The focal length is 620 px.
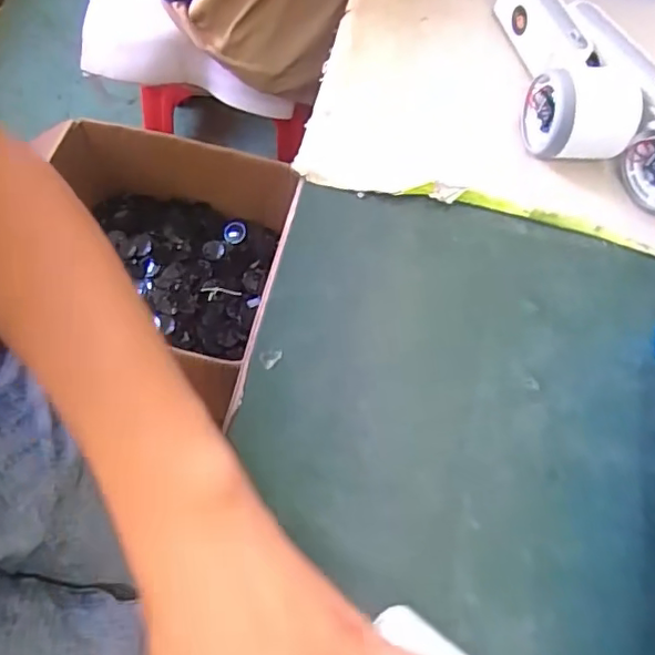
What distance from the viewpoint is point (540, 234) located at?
424mm

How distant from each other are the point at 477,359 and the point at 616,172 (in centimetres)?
17.3

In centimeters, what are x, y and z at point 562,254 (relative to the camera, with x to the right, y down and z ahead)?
(14.8, -5.0, 42.1)

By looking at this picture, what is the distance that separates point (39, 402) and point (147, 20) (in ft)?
1.804

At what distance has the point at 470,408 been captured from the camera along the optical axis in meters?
0.373

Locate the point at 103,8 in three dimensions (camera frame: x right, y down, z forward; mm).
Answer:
(-299, -428, 750)

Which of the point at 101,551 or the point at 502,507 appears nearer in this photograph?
the point at 502,507

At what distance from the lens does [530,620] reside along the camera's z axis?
0.343m

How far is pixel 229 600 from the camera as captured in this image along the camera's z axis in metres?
0.248

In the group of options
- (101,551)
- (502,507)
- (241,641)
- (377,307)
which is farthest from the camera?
(101,551)

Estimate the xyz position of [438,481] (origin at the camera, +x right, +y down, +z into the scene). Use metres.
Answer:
(0.056, 0.079, 0.359)

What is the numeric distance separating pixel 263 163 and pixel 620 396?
658 millimetres

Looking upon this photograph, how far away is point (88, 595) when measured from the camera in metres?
0.445

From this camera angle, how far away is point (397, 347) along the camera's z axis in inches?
15.16

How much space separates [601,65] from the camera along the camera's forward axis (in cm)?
41.7

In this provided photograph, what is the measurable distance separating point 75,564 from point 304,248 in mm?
283

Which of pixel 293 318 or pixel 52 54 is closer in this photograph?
pixel 293 318

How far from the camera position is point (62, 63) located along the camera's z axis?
127.7 cm

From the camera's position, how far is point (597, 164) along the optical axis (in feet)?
1.438

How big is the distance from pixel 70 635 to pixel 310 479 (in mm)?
204

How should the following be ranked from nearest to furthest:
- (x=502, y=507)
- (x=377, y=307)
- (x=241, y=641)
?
(x=241, y=641)
(x=502, y=507)
(x=377, y=307)

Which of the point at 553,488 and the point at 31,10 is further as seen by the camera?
the point at 31,10
